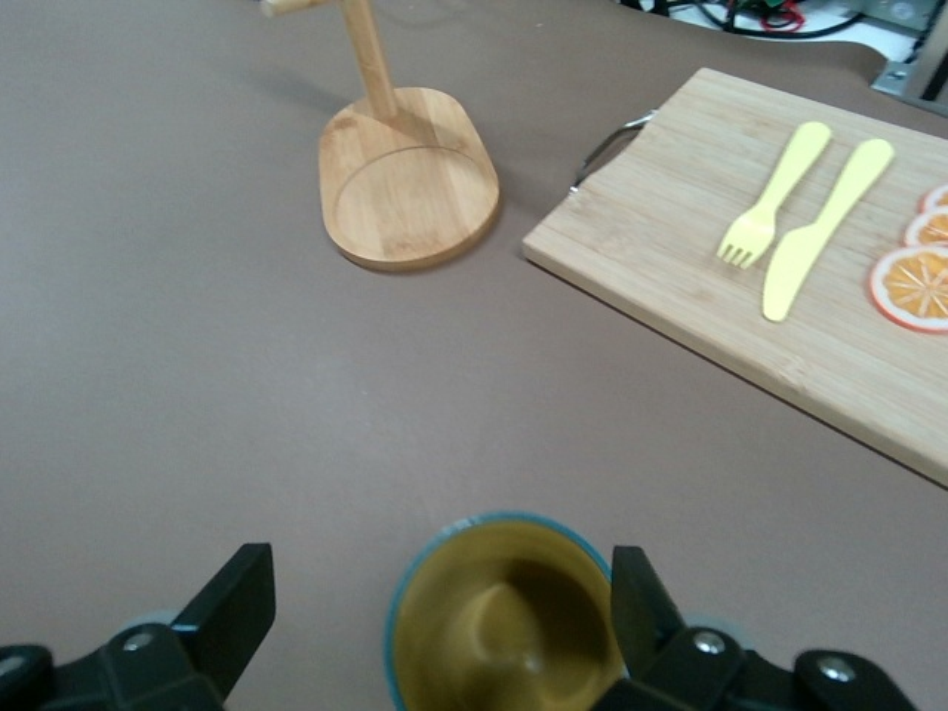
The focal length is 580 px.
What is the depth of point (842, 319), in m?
0.323
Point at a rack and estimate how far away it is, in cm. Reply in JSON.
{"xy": [408, 178], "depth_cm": 45.4}
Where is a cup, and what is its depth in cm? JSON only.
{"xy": [505, 624], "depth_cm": 27.4}
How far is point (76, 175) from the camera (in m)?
0.538
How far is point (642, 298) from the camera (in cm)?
35.0
